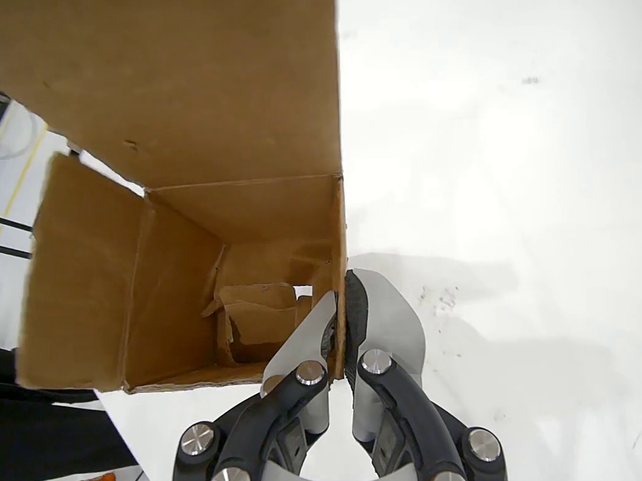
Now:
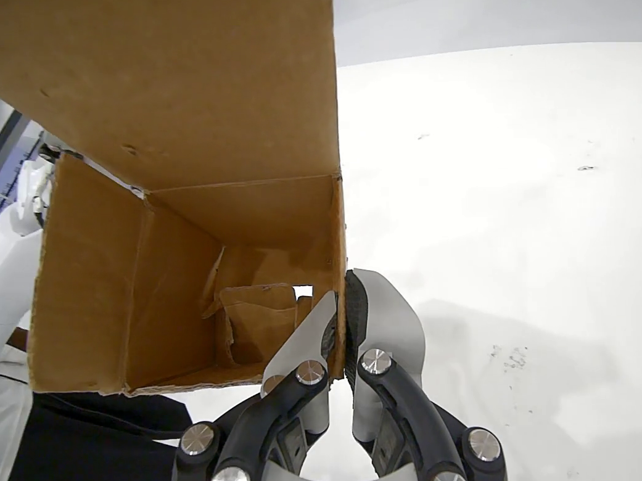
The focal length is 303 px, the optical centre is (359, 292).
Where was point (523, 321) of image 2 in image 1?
[455, 259]
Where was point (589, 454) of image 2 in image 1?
[517, 395]
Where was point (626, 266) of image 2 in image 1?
[564, 196]
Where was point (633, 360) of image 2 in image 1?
[564, 297]
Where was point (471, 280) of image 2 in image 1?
[400, 215]
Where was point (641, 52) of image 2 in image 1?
out of view
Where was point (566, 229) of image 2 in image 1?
[504, 154]
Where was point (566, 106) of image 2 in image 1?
[511, 8]
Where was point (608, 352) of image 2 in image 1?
[540, 290]
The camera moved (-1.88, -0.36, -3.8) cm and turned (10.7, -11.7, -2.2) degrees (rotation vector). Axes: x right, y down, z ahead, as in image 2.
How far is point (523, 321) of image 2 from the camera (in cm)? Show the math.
In image 1: (455, 259)
Lens distortion: small
Without the rotation = (455, 259) rotated by (-10.7, 11.7, 2.2) degrees = (529, 321)
Shift in x = 529 − 523 = 6 px, too small to triangulate
Depth by eye ≈ 22.2 cm
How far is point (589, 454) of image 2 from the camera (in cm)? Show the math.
In image 1: (517, 395)
Lens distortion: too large to triangulate
Depth by eye ≈ 17.5 cm
